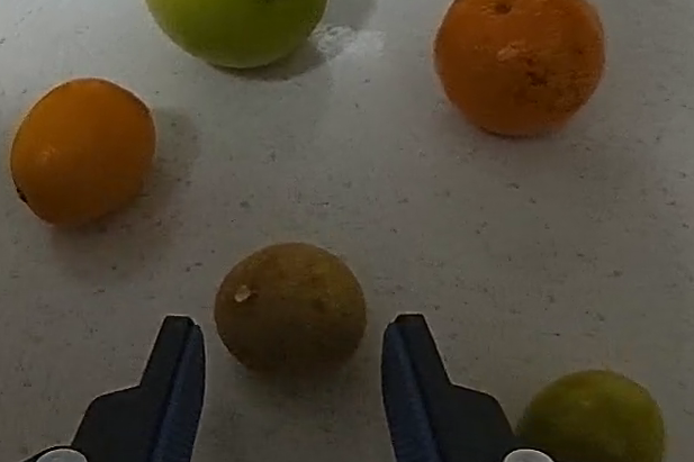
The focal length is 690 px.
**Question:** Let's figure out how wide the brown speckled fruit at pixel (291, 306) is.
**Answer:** 3 cm wide.

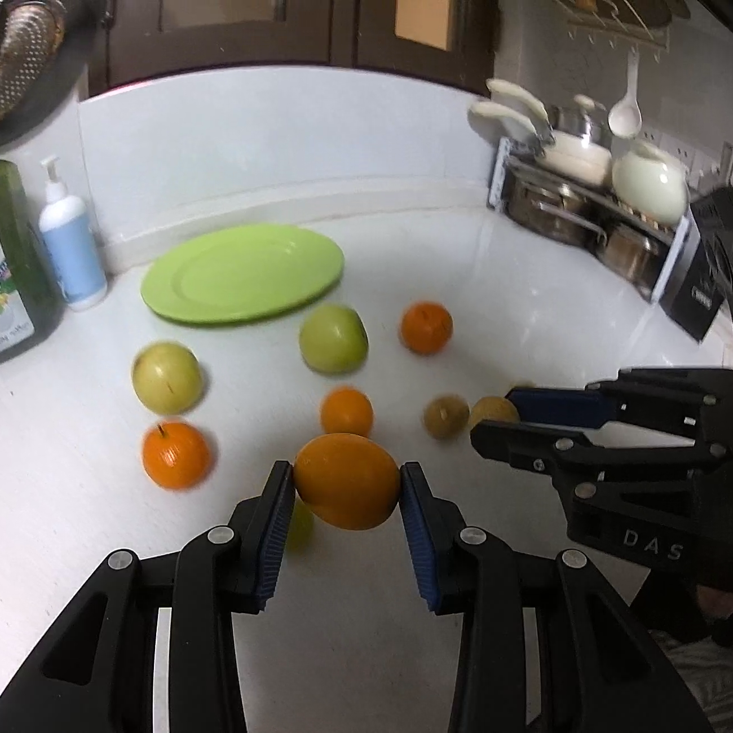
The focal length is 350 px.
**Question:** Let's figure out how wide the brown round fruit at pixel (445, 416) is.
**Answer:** 3 cm wide.

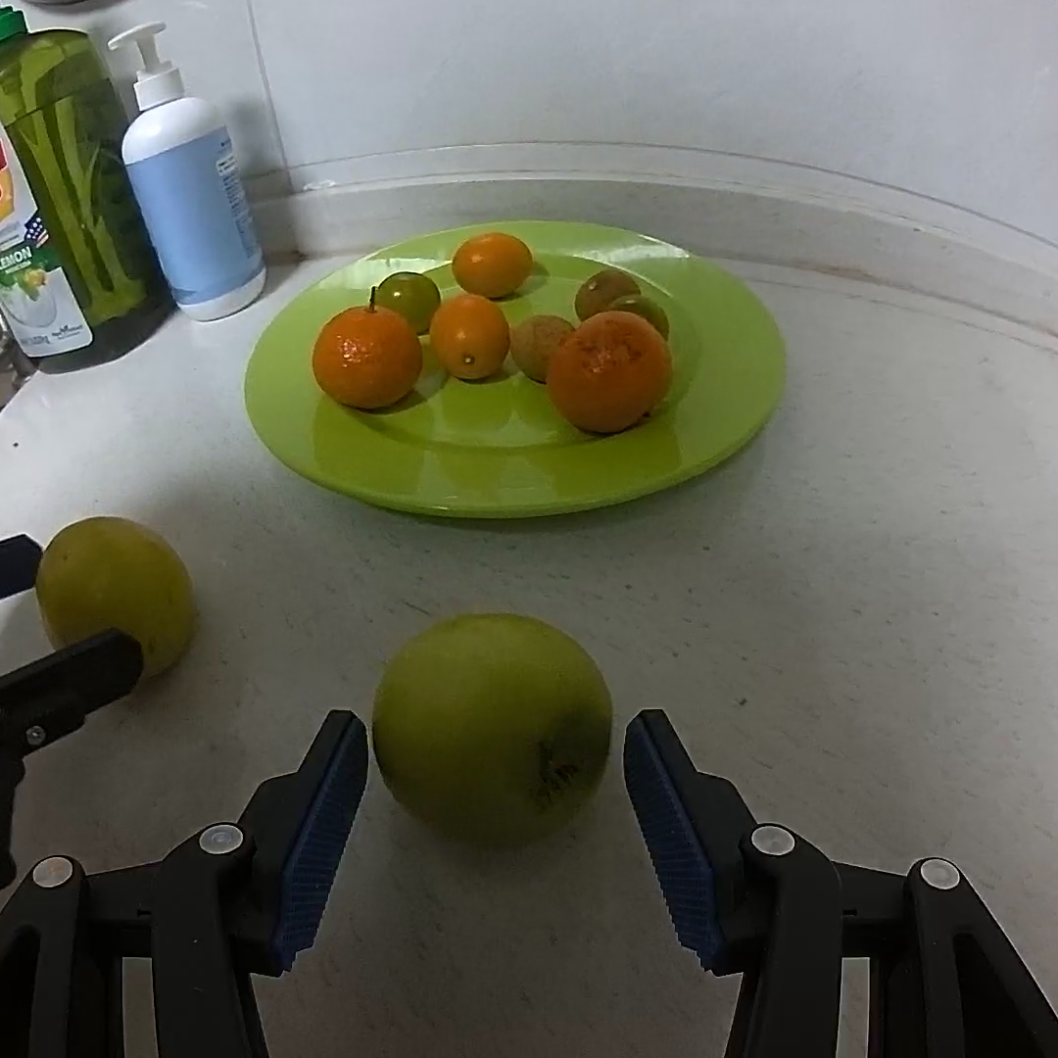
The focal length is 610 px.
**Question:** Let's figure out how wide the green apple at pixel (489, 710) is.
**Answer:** 4 cm wide.

